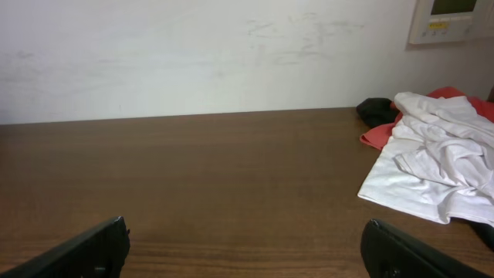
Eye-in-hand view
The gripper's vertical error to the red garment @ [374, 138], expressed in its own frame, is 5 inches down.
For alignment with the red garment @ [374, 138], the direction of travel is right.
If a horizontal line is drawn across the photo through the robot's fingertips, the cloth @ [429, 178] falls above it.
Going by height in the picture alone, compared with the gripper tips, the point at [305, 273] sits lower.
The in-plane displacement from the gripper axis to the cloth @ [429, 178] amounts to 10 inches to the right and 5 inches down.
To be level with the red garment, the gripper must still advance 14 inches.
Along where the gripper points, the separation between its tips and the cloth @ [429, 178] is 9 inches.
